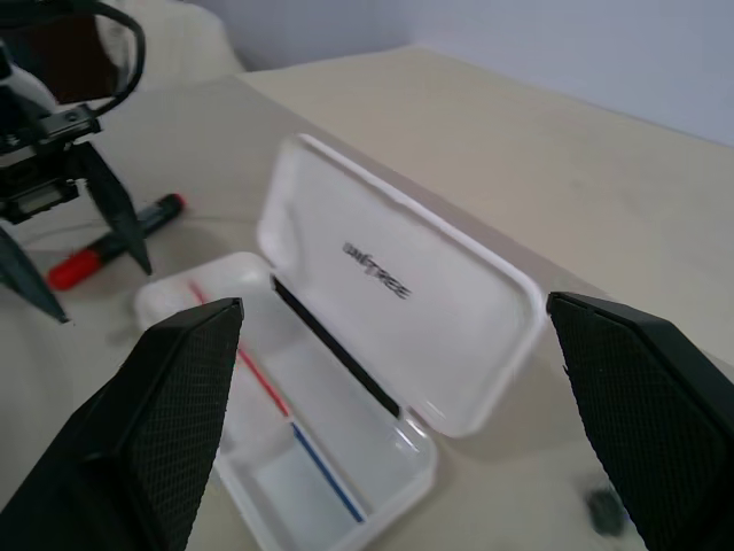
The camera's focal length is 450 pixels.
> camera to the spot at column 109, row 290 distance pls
31.2 centimeters.
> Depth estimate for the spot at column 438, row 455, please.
22.3 centimeters.
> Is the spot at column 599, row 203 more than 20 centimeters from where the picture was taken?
Yes.
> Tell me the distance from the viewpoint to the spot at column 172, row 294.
29.9 centimeters.
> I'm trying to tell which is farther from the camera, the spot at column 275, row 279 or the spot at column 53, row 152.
The spot at column 275, row 279.
